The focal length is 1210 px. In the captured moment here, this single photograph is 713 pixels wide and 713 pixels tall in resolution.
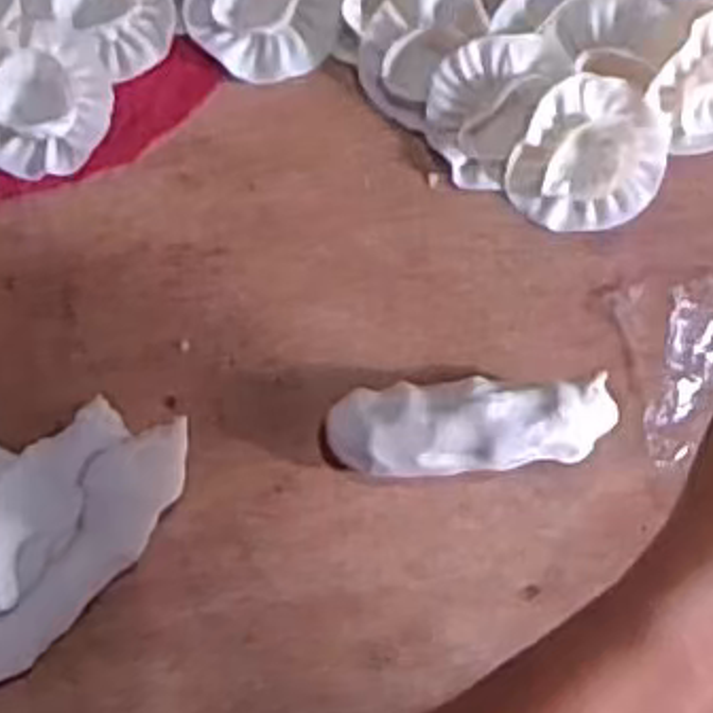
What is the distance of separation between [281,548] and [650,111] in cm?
27.6

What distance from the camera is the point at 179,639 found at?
54.2 cm

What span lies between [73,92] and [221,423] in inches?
7.02

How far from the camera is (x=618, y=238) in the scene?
23.66 inches

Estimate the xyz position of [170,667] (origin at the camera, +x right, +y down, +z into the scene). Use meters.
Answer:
(-0.083, 0.140, 0.539)

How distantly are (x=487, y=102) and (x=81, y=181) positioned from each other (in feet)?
0.658

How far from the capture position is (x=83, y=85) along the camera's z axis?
0.618 metres

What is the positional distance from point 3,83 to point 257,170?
0.125m

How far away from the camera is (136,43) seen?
629 mm

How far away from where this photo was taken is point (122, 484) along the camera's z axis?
0.528 meters

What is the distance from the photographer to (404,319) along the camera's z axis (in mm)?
590

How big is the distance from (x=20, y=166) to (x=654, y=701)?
0.401 metres

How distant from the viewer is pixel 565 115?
59.5 centimetres

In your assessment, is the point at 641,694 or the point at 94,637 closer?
the point at 641,694

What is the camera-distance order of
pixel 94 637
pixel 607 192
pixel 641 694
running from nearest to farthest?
1. pixel 641 694
2. pixel 94 637
3. pixel 607 192

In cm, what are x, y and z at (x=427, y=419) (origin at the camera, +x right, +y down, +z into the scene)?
(3.2, 2.8, 53.6)

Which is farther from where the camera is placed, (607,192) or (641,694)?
(607,192)

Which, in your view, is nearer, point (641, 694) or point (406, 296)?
point (641, 694)

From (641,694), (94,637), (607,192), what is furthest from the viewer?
(607,192)

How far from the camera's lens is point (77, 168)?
0.617 metres

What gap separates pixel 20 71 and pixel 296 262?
159mm

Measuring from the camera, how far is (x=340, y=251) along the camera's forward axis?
60.1 cm

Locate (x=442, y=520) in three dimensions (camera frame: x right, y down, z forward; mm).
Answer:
(40, 77, 560)
